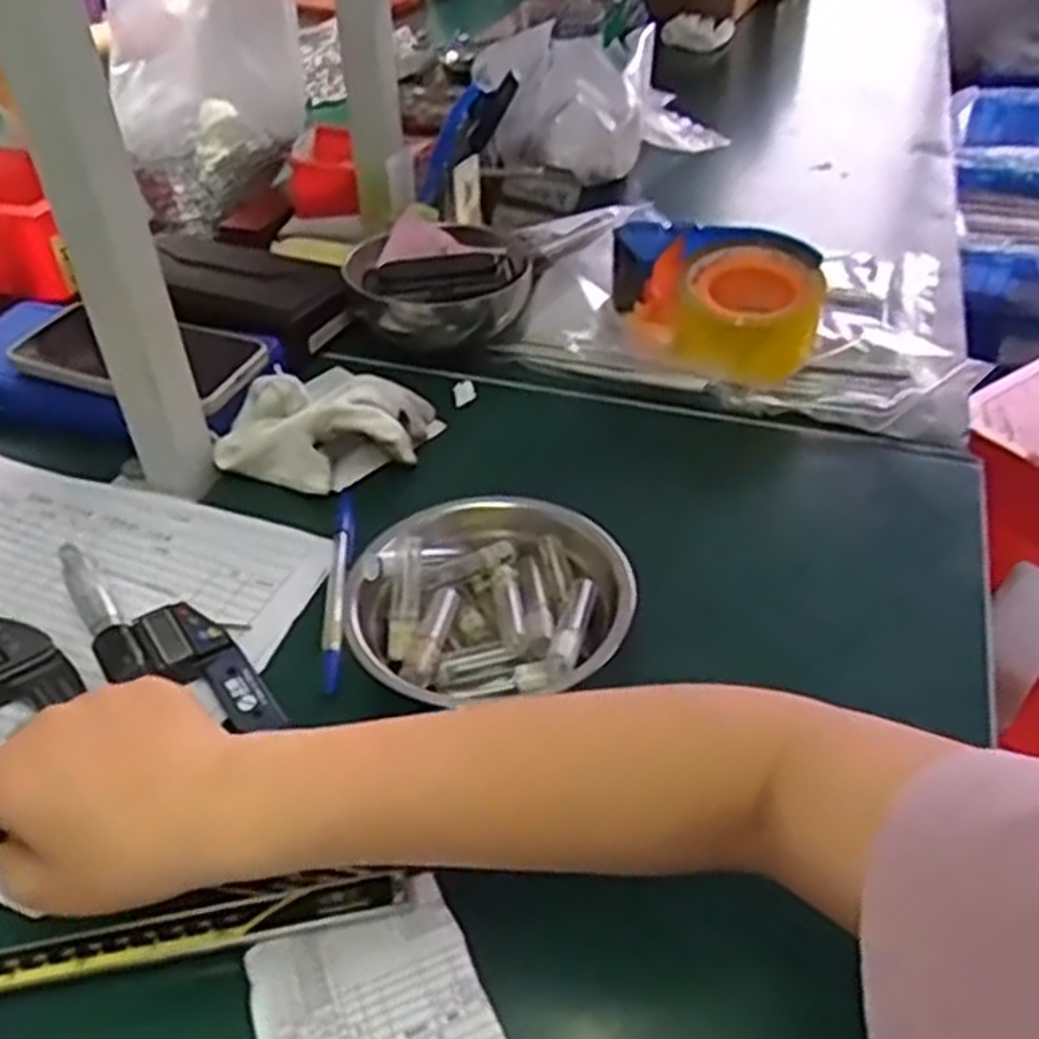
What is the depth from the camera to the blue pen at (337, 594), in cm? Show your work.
Opposite edges: (347, 492), (326, 695)
Actual size across the view ≈ 10.6 cm
Size in pixels = √((347 − 326)² + (695 − 492)²) = 204 px
Focal length ≈ 940 px
Depth = focal length × actual size ÷ size in pixels = 940 × 10.6 ÷ 204 = 48.8 cm
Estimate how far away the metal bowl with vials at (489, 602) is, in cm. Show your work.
Opposite edges: (342, 602), (638, 602)
Actual size across the view ≈ 13.8 cm
Size in pixels = 638 − 342 = 296 px
Depth = focal length × actual size ÷ size in pixels = 940 × 13.8 ÷ 296 = 43.8 cm
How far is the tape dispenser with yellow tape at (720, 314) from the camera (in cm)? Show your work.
Opposite edges: (613, 299), (825, 299)
Actual size across the view ≈ 14.0 cm
Size in pixels = 825 − 613 = 212 px
Depth = focal length × actual size ÷ size in pixels = 940 × 14.0 ÷ 212 = 62.1 cm
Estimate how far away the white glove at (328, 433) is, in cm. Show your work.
Opposite edges: (244, 400), (442, 428)
Actual size across the view ≈ 12.0 cm
Size in pixels = √((442 − 244)² + (428 − 400)²) = 200 px
Depth = focal length × actual size ÷ size in pixels = 940 × 12.0 ÷ 200 = 56.4 cm
